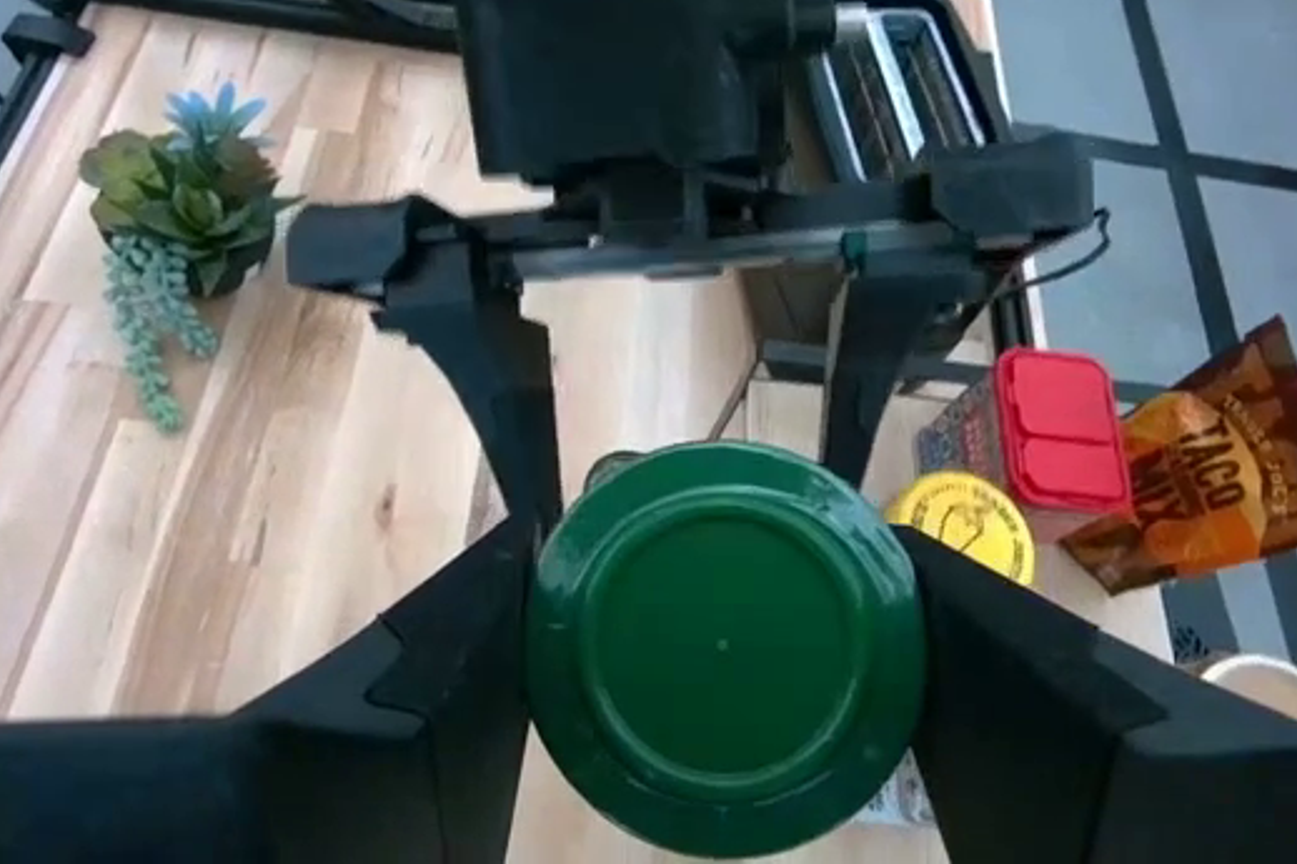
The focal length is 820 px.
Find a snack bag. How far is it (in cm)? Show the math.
Pixel: (1243, 489)
Endpoints: (1158, 397), (1228, 563)
Span in the image = sqrt((1228 - 1158)^2 + (563 - 397)^2) = 180 px
Physical span: about 7.1 cm
Depth = focal length * physical span / span in the image = 820 * 7.1 / 180 = 32.3 cm
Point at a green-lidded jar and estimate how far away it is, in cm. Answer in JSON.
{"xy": [724, 609], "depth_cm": 8.8}
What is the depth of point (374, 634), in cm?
7.1
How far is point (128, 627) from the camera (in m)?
0.449
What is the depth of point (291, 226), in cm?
19.2
